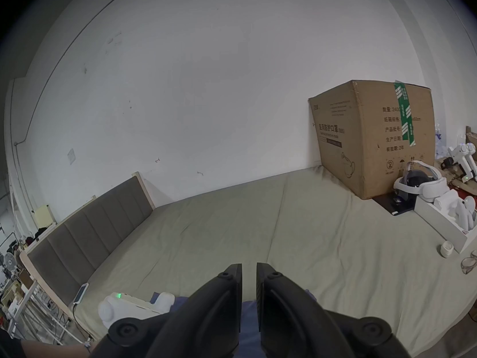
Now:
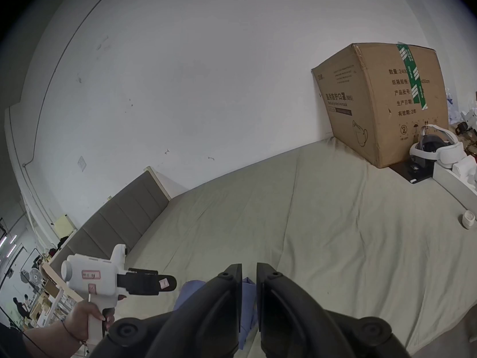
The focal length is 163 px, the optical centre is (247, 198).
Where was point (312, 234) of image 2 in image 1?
[295, 258]
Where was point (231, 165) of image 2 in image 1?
[219, 182]
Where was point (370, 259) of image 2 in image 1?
[349, 284]
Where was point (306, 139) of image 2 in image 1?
[294, 165]
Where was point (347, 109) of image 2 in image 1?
[338, 141]
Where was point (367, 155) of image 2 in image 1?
[352, 186]
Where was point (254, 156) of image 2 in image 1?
[242, 176]
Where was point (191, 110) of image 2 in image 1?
[187, 123]
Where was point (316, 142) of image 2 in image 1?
[304, 169]
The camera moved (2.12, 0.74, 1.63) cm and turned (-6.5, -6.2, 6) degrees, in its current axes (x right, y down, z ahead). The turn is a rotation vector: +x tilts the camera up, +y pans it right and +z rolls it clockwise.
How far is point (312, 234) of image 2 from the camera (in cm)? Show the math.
Match in image 1: (295, 258)
Lens distortion: too large to triangulate
Depth by eye ≈ 43.7 cm
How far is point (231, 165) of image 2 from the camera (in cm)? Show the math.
Match in image 1: (219, 182)
Lens distortion: small
Corrected for the turn = (219, 182) rotated by (6.5, 6.2, -6) degrees = (234, 166)
Disparity in x = 234 - 231 = 3 px, too small to triangulate
Depth by eye ≈ 125.8 cm
